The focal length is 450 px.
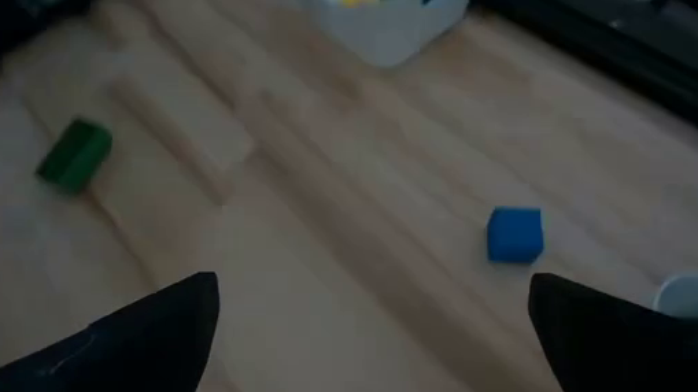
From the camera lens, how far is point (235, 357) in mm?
300

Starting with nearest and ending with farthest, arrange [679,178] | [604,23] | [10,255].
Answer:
1. [679,178]
2. [10,255]
3. [604,23]

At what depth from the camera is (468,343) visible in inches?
11.45

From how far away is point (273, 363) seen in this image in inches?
11.63

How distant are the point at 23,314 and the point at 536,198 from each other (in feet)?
1.32

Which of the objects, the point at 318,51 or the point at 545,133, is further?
the point at 318,51

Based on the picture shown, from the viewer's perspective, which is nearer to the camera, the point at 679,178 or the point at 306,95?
the point at 679,178

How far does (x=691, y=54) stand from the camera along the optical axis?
1.222 feet

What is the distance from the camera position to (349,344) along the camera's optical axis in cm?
29.7

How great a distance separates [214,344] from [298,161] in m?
0.16

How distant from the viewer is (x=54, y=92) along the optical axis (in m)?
0.45

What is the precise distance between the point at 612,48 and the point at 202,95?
0.36m

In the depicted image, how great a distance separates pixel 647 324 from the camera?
0.250ft

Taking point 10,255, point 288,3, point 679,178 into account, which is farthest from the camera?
point 288,3

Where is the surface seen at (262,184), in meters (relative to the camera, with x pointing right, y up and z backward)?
(-0.071, 0.009, -0.366)

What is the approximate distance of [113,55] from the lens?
1.517 feet

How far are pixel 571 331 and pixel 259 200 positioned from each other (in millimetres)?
294

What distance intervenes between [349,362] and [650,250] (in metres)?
0.22

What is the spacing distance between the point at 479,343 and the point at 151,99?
1.184 ft

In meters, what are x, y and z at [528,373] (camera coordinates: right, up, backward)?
(0.113, -0.112, -0.278)

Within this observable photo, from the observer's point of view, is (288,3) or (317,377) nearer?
(317,377)

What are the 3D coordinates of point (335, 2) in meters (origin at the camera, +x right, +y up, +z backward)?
(-0.012, 0.162, -0.377)

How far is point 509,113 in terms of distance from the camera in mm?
377
